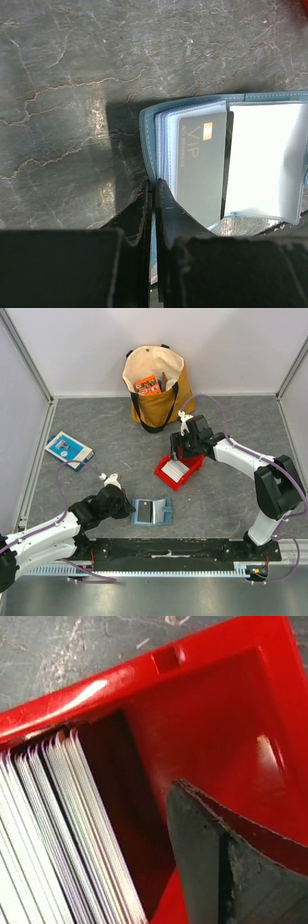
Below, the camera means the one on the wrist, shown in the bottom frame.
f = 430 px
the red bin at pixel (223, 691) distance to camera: 21 centimetres
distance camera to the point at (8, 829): 18 centimetres
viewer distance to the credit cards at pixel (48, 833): 18 centimetres
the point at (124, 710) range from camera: 21 centimetres
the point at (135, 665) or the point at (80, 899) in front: the point at (135, 665)
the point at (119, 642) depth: 21 centimetres
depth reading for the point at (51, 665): 21 centimetres
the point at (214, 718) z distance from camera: 21 centimetres
